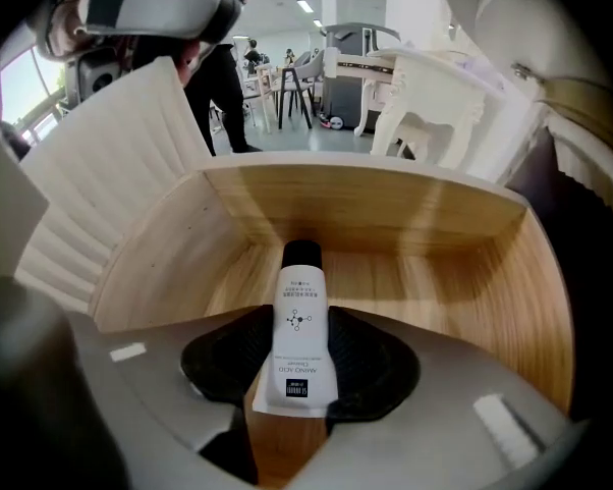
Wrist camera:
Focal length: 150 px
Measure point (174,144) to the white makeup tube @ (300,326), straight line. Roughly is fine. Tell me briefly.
About 138 millimeters apart.
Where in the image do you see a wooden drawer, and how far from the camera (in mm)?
(385,216), 103 millimeters
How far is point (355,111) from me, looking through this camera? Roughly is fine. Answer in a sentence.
That's 1178 millimeters.
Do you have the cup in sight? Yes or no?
No.
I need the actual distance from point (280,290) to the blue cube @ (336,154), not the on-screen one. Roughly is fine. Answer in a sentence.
I don't see the blue cube anywhere in the frame.
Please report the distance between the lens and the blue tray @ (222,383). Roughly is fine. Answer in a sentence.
I can't see the blue tray here.
